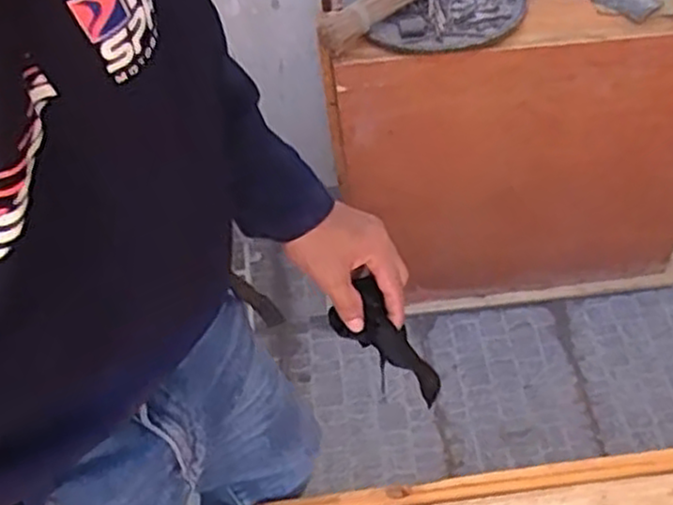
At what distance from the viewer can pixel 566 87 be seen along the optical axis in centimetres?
123.2

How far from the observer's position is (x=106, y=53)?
319 millimetres

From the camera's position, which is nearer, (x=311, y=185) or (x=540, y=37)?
(x=311, y=185)

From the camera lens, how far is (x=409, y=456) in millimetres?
1368

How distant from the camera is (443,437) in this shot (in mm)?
1385

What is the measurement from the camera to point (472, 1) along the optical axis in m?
1.22

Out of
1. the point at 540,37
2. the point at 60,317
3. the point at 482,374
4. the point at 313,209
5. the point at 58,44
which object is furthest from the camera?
the point at 482,374

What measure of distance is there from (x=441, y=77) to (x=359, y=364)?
611mm

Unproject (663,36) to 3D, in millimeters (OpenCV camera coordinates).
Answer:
(517, -342, 1154)

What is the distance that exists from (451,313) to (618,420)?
1.349 ft

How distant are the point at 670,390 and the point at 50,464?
125.3 centimetres

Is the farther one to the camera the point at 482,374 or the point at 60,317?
the point at 482,374

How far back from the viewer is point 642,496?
870mm

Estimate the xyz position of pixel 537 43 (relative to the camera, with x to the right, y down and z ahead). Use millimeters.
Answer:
(309, -317, 1139)

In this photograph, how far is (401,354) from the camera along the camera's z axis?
615mm

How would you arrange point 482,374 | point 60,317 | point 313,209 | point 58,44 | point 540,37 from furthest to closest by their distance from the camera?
point 482,374, point 540,37, point 313,209, point 60,317, point 58,44

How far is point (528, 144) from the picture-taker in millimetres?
1318

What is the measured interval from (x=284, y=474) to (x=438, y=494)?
19.5cm

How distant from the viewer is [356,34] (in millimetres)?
1157

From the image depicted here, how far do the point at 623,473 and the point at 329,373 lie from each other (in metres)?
0.73

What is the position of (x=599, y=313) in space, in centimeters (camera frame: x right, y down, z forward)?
(56.6, 13.1, 153.5)

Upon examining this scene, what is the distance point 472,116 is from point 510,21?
16.1 centimetres

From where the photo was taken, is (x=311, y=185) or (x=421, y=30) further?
(x=421, y=30)
